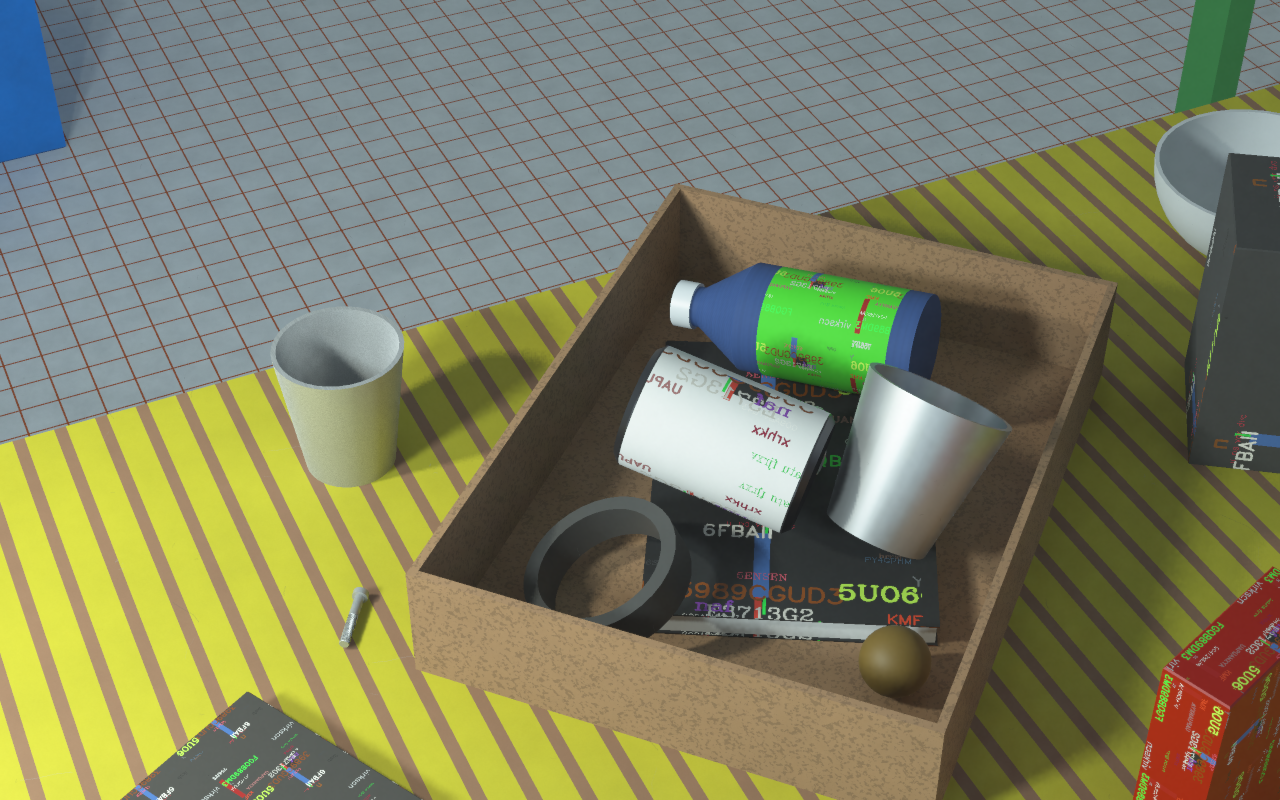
Between point (595, 791) and point (719, 352), the more distant from the lens is point (719, 352).
A straight line from point (1168, 219) to the bottle @ (812, 324) would be 0.3 m long.
The image puts the cup @ (910, 460) at a depth of 1.2 m.
The bottle @ (812, 324) appears at a camera distance of 1.3 m.
